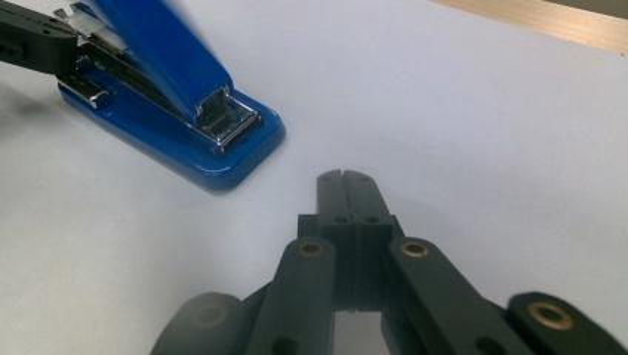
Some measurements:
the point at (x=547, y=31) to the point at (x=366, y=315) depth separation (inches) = 6.0
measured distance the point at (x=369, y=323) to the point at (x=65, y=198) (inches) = 5.5
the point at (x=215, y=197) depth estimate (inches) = 5.6
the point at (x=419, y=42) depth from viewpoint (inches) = 8.3
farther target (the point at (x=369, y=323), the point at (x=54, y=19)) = point at (x=54, y=19)
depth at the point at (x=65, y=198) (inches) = 5.7
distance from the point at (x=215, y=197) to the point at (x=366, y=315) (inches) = 3.2
